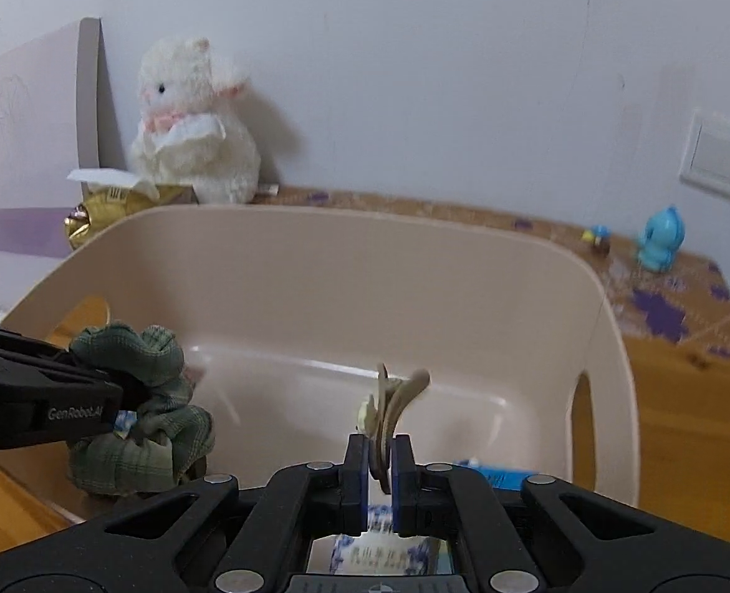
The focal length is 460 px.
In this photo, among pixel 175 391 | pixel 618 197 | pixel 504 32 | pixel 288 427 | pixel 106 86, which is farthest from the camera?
pixel 106 86

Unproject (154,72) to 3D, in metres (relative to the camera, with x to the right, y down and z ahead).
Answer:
(-0.239, -0.259, 0.449)

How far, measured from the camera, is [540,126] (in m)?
0.46

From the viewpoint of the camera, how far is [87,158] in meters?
0.59

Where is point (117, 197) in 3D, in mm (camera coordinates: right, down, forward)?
(-267, -112, 445)

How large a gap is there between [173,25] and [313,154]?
0.903 ft

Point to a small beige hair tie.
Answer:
(393,407)

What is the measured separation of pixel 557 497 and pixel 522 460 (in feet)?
0.63

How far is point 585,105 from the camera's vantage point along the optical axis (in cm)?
43.2

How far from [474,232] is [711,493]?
23.1cm

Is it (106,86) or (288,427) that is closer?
(288,427)

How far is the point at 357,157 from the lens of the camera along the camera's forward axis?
55.5 centimetres

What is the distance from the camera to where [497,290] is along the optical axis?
257mm

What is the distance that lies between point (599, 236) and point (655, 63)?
0.21 meters

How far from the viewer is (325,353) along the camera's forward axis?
320 mm

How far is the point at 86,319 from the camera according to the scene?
388mm

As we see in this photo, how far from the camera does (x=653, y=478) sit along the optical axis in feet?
0.78

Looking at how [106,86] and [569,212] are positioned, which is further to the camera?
[106,86]
